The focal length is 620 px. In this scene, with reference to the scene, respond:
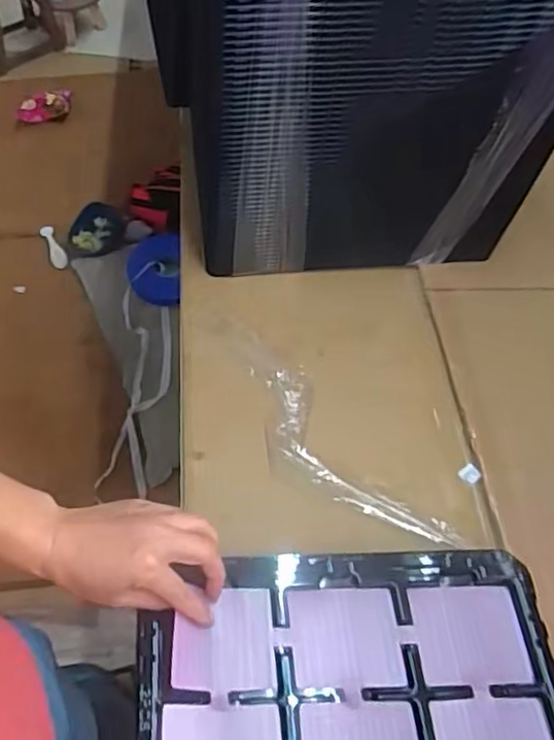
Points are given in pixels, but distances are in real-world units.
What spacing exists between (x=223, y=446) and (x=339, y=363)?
17.6 centimetres

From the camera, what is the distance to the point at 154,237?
157.1cm

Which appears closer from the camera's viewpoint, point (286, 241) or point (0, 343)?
point (286, 241)

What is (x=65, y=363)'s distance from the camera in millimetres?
1479

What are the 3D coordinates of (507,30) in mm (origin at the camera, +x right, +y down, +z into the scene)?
(195, -291, 520)

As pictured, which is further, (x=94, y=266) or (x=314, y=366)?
(x=94, y=266)

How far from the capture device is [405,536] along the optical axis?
655 mm

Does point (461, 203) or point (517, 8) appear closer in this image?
point (517, 8)

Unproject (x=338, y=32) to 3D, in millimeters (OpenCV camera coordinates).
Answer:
(51, -285, 500)

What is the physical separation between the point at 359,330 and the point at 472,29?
359mm

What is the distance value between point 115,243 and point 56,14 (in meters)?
0.949

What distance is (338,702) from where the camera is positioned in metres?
0.536

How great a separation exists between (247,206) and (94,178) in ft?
3.766

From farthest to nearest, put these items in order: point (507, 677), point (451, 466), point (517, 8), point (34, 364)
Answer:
1. point (34, 364)
2. point (451, 466)
3. point (507, 677)
4. point (517, 8)

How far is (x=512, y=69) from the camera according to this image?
1.828 ft

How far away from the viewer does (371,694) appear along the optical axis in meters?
0.543

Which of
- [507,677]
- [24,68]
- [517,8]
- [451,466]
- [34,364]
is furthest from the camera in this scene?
[24,68]

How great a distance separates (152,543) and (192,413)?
0.236m

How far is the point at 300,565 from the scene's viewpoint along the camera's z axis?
0.578 m

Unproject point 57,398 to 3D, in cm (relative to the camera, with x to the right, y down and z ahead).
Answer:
(-52.2, 6.3, 145.1)

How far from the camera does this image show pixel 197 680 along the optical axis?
515mm

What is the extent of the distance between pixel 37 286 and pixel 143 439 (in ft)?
1.680

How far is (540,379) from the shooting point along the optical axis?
761 mm
